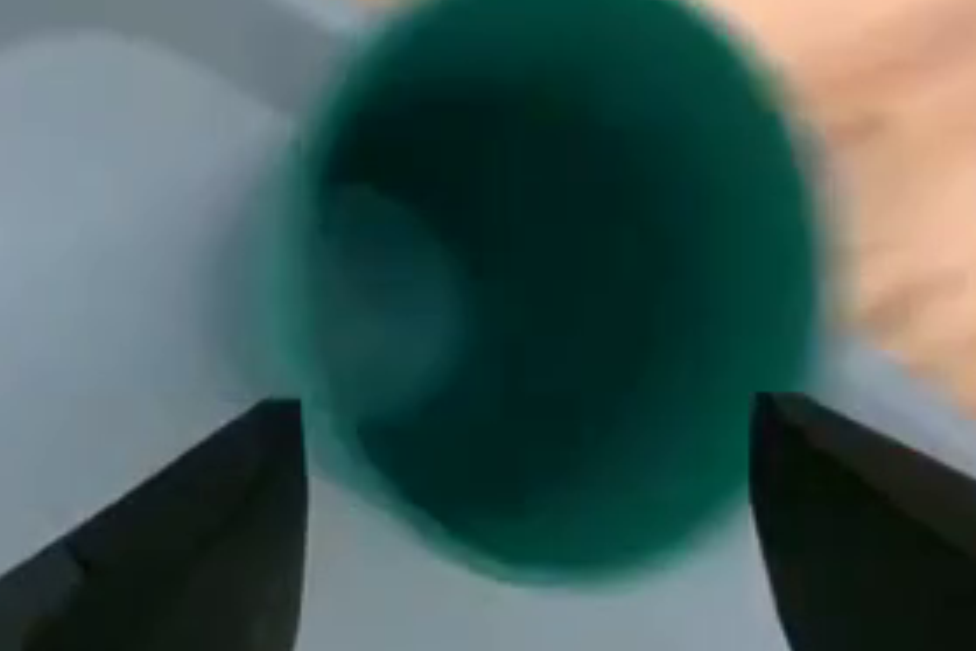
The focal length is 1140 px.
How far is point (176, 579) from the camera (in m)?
0.07
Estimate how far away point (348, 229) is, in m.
0.23
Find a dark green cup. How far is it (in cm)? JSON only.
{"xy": [547, 278], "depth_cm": 21.2}
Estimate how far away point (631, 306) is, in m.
0.19
